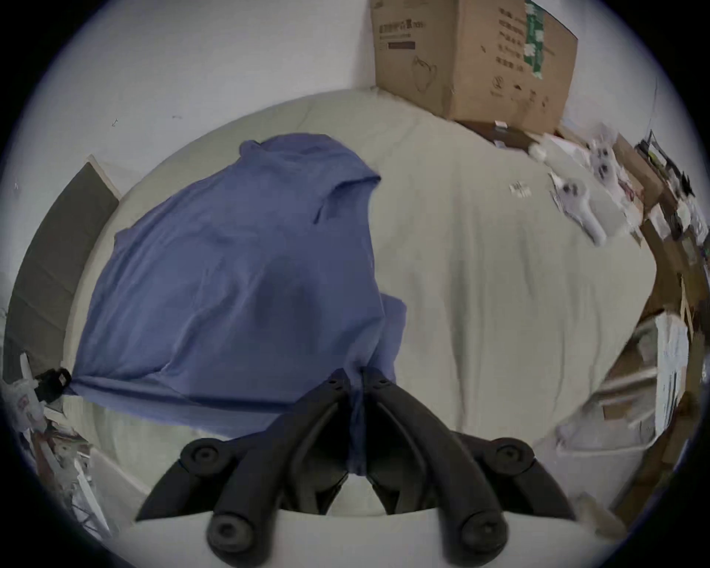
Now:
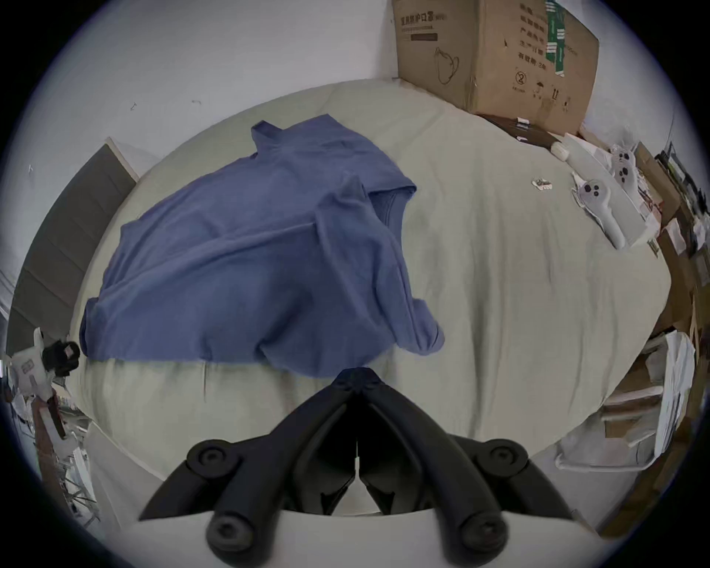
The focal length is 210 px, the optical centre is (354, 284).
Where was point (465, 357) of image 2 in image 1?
[447, 364]
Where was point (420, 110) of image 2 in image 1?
[398, 120]
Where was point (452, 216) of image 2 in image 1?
[429, 229]
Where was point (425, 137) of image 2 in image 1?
[403, 149]
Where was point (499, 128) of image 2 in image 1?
[477, 134]
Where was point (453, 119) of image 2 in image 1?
[431, 128]
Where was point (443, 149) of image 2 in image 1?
[420, 160]
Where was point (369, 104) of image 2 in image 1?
[348, 116]
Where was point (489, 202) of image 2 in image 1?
[466, 211]
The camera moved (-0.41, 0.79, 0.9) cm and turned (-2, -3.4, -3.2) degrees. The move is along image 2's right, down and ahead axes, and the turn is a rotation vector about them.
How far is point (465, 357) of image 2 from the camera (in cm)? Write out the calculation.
Same point in image 1: (447, 364)
Lens distortion: too large to triangulate
Depth ≈ 13.3 cm
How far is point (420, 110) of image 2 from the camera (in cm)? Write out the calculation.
Same point in image 1: (398, 120)
Lens distortion: too large to triangulate
Depth ≈ 35.4 cm
